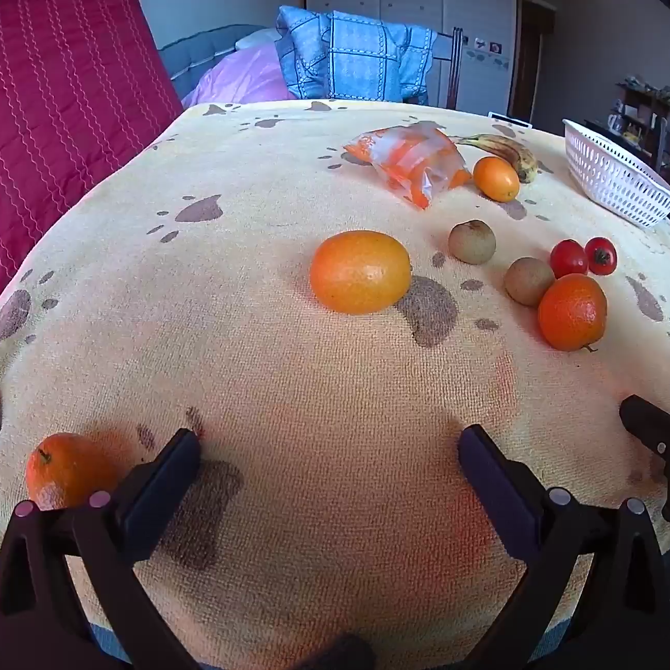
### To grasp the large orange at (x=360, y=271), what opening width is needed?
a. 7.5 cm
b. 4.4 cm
b.

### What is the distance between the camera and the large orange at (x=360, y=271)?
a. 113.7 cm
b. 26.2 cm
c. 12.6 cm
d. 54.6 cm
c.

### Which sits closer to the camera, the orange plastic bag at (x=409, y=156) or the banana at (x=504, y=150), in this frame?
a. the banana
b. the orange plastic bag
b.

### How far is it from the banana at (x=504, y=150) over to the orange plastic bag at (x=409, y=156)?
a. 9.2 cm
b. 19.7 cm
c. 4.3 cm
b.

